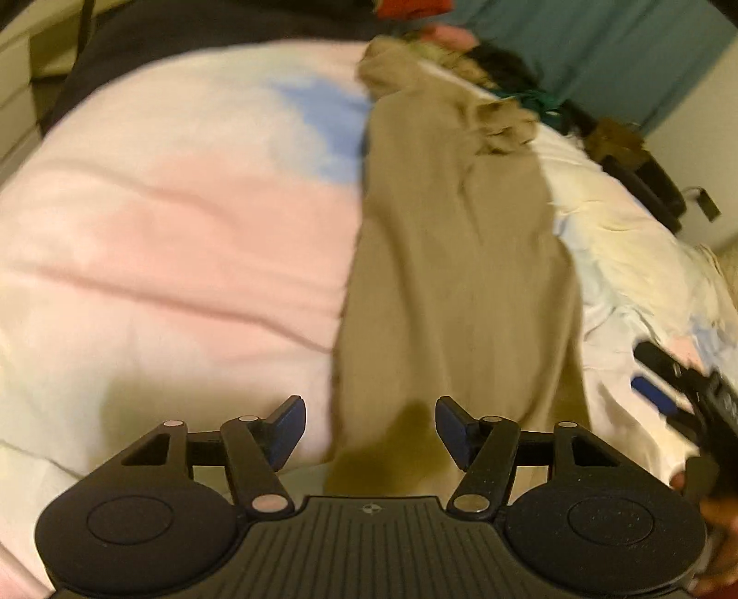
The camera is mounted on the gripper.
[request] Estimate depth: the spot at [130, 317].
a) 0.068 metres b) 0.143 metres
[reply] b) 0.143 metres
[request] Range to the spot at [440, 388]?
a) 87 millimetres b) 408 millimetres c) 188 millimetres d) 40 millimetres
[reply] c) 188 millimetres
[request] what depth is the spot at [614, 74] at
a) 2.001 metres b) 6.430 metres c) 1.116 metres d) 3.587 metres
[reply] c) 1.116 metres
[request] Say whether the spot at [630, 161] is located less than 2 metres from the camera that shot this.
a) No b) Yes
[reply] b) Yes
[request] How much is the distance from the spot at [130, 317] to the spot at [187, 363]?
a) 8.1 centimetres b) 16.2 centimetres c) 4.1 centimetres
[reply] c) 4.1 centimetres
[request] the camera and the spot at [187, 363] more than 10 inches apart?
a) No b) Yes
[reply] a) No
